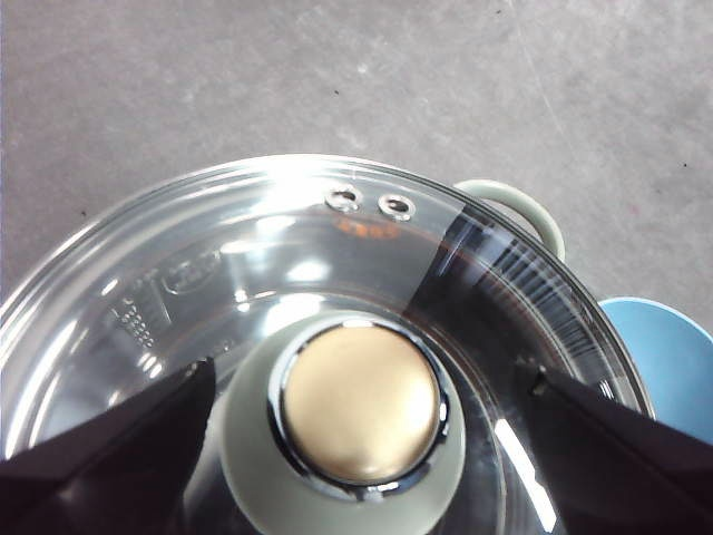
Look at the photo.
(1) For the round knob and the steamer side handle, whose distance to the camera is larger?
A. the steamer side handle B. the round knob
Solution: A.
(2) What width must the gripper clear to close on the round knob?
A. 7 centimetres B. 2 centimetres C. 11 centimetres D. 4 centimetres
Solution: D.
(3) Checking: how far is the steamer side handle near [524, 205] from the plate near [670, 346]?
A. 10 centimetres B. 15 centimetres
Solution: B.
